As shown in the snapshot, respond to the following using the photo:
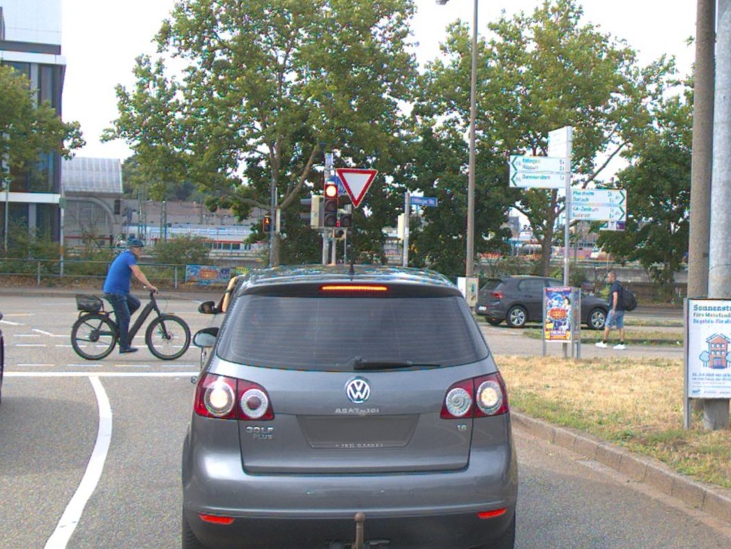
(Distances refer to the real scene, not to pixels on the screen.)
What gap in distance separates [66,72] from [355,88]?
26482 millimetres

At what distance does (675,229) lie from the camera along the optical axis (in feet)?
170

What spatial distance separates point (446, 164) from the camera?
157ft

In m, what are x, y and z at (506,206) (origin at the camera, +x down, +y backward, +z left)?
(-2.61, -45.17, -5.70)

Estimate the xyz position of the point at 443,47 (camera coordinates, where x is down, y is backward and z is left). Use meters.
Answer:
(-8.54, -44.52, -3.09)

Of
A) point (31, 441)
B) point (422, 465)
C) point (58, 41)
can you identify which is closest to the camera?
point (422, 465)

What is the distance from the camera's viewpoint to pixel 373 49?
1642 inches

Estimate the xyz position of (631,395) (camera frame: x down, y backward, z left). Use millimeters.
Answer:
(1339, -12857, -3072)

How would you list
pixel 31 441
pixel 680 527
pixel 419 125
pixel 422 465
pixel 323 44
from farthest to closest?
pixel 419 125
pixel 323 44
pixel 31 441
pixel 680 527
pixel 422 465

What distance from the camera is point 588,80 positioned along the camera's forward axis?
147 feet

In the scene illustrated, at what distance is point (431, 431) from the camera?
17.6 feet

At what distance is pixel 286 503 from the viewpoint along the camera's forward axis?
5.32 metres

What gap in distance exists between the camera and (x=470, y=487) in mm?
5368

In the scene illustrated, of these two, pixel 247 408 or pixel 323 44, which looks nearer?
pixel 247 408

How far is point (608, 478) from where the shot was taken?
852cm

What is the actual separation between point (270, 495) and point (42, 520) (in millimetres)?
2363

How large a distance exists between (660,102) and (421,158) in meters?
11.1

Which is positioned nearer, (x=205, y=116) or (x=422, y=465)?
(x=422, y=465)

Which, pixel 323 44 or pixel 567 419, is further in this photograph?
pixel 323 44

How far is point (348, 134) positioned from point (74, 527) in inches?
1613

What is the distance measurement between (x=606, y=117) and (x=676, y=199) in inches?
273

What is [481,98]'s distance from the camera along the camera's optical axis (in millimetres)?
43823

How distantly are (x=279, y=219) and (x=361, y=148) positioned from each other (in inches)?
160
